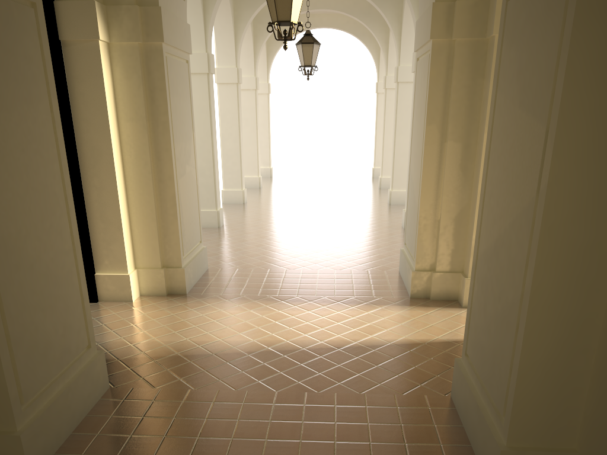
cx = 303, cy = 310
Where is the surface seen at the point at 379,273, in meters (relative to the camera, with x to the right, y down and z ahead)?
(1.36, -0.66, 9.27)

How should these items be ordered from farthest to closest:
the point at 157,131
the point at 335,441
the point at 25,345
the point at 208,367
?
the point at 157,131 → the point at 208,367 → the point at 335,441 → the point at 25,345

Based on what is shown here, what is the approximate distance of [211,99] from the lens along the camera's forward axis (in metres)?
12.2

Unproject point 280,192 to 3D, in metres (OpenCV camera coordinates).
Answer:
(-0.84, -4.31, 19.06)

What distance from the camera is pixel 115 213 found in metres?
7.45

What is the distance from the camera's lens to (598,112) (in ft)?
9.56

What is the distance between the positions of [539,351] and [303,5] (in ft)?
60.0

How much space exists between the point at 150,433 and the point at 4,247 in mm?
1949

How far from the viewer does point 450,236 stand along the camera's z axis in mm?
7602

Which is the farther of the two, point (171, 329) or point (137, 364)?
point (171, 329)

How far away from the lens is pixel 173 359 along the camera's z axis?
6015 millimetres

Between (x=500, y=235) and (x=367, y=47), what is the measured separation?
20.8 meters

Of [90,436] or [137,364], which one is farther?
[137,364]

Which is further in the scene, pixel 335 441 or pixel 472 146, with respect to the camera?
pixel 472 146

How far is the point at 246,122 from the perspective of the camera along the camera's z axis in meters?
19.5

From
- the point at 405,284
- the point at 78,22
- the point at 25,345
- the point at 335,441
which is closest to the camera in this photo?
the point at 25,345

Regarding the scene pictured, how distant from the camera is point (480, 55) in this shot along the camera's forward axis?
676 centimetres

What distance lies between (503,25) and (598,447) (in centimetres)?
312

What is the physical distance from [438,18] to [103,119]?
182 inches

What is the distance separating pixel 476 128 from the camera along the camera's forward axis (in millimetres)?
7065

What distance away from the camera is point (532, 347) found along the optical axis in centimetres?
343

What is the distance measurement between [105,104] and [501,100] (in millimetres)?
5250

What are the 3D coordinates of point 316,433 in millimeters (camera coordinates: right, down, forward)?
(113, 1092, 4601)
